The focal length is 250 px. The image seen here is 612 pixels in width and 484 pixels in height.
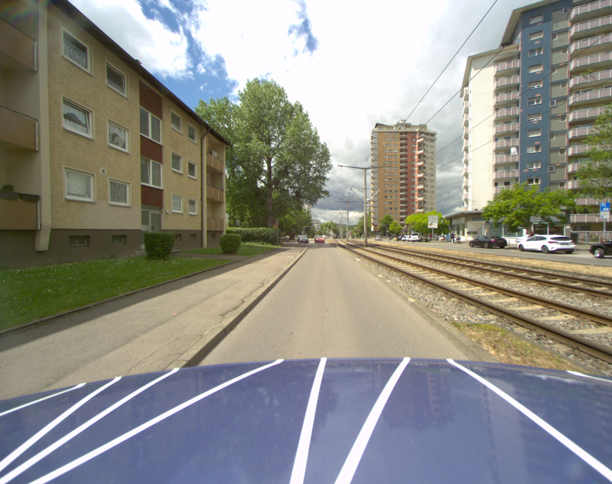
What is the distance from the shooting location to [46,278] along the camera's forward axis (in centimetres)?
769

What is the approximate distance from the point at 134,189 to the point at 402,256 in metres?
17.5

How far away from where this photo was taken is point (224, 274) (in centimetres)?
978

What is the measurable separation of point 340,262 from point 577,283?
940 cm

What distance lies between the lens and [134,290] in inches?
276

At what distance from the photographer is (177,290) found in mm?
7174

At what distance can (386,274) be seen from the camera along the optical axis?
988 centimetres

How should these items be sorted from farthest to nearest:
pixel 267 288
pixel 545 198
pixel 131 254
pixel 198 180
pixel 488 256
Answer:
pixel 545 198 > pixel 198 180 > pixel 488 256 > pixel 131 254 > pixel 267 288

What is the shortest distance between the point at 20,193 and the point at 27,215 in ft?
3.54

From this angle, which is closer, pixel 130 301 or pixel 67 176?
pixel 130 301

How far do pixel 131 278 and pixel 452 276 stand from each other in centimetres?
1158

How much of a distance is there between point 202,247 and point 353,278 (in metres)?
15.2

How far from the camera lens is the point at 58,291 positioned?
648 cm

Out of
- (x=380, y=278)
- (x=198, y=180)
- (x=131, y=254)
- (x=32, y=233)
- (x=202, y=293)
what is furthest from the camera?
(x=198, y=180)

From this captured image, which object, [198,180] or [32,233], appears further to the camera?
[198,180]

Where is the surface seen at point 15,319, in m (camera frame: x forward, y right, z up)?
(4.79, -5.08, -1.35)

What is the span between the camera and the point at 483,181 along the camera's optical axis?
4415cm

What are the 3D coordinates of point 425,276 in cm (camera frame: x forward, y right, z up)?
(1002, 505, -145)

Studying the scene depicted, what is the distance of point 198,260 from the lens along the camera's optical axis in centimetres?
1332

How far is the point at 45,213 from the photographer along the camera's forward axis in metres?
9.48

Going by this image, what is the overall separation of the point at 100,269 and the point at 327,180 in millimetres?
29591

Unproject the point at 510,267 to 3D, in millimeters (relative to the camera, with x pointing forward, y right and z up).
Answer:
(11072, 9811, -1233)

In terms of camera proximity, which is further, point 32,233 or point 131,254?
point 131,254
